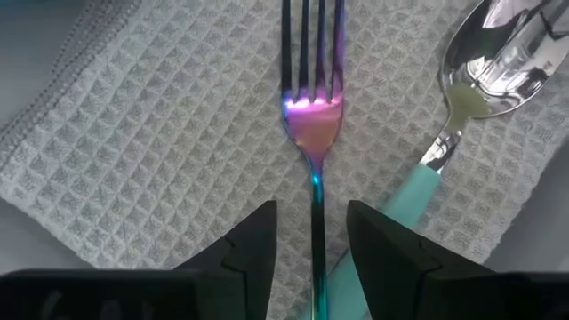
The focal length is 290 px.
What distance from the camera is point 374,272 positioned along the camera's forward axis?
0.081 meters

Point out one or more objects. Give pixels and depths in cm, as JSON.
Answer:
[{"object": "teal-handled spoon", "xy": [480, 62], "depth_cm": 10.9}, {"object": "grey waffle napkin", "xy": [160, 133], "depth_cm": 11.0}, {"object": "fork", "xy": [313, 124], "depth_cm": 11.0}]

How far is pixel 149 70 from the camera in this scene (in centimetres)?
10.9

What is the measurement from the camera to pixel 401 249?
0.067 meters

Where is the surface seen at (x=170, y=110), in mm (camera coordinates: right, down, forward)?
(-44, -20, 110)

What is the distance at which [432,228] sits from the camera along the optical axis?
111 mm

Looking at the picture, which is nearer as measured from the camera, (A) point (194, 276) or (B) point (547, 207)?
(A) point (194, 276)

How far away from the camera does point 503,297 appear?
0.039 meters

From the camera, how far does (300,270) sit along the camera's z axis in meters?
0.112

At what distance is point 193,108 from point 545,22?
13.8 cm

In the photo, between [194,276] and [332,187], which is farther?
[332,187]

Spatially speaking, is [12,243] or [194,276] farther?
[12,243]

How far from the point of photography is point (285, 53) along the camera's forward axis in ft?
0.367

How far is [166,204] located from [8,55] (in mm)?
96

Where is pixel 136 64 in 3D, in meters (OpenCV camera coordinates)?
(-0.056, -0.037, 0.108)

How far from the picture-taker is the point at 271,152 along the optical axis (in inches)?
4.39

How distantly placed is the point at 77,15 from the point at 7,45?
0.108ft

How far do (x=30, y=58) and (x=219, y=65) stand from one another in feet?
0.276
